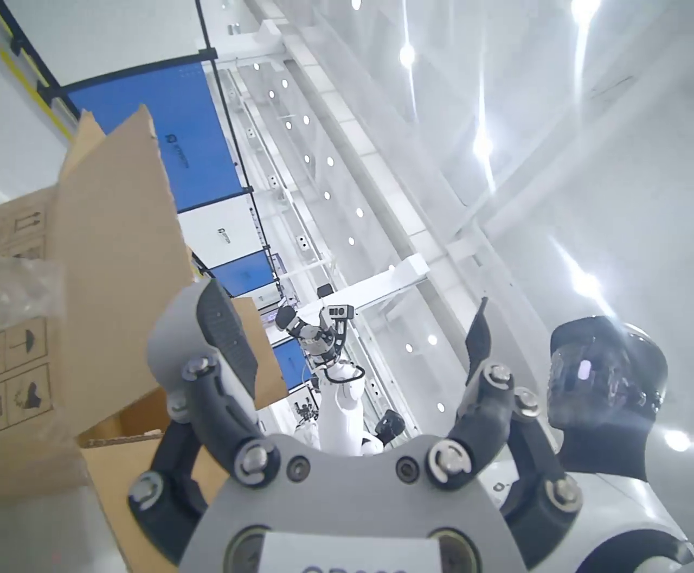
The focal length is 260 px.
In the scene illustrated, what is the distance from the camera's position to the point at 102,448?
0.161 meters

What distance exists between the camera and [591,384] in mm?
408

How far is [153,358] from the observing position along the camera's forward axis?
0.078 metres

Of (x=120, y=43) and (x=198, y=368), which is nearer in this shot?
(x=198, y=368)

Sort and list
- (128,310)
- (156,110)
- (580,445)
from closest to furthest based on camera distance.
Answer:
(128,310) → (580,445) → (156,110)

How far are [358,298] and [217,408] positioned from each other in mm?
5827

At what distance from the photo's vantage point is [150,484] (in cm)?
6.5

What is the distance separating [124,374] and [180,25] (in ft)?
8.015

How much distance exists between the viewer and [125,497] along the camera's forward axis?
154mm

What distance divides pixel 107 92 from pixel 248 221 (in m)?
1.879

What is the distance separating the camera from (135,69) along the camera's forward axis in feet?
5.373

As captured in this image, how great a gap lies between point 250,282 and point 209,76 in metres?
3.501

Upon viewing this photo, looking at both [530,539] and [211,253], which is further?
[211,253]

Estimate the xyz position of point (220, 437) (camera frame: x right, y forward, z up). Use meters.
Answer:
(-0.034, 0.064, -0.038)

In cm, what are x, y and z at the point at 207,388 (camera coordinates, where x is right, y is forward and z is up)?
(-4.1, 7.1, -2.9)

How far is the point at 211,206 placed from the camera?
299.4 cm

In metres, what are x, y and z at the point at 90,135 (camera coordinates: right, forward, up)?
(-0.296, 0.267, 0.168)

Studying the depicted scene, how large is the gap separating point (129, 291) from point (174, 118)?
2.679m

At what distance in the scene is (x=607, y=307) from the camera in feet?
12.829

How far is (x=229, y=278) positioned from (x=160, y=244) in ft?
15.758

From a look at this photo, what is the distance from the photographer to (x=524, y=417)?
7.4 centimetres

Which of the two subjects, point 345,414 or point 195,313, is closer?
point 195,313

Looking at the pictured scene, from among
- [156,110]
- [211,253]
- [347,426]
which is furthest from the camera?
[211,253]
